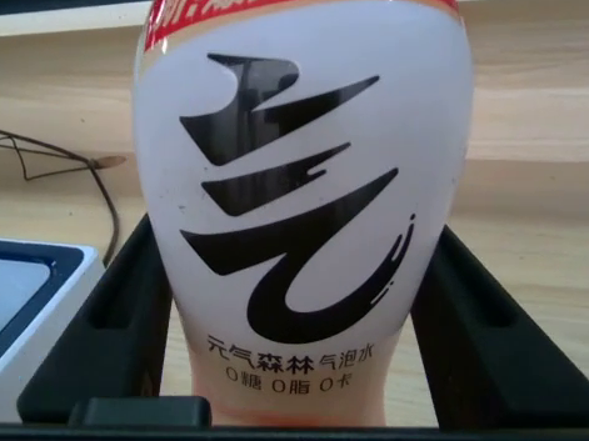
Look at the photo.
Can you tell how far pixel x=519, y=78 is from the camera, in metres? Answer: 0.406 m
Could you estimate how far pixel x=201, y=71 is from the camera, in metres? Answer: 0.062 m
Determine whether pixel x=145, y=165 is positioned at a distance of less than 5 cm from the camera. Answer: Nope
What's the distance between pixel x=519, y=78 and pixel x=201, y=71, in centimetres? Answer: 42.6 cm
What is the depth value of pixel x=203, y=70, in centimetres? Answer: 6.2 cm
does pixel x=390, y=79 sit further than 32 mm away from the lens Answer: Yep
